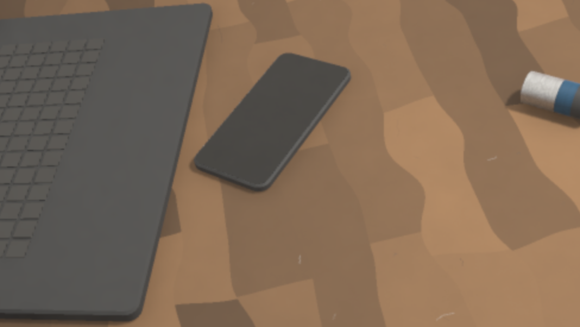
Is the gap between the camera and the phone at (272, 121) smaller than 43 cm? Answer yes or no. No
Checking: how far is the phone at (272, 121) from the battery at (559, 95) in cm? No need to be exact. 22 cm
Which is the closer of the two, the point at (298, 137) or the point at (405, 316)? The point at (405, 316)
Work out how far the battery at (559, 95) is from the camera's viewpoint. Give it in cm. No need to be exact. 66 cm
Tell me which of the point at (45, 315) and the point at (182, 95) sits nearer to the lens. The point at (45, 315)
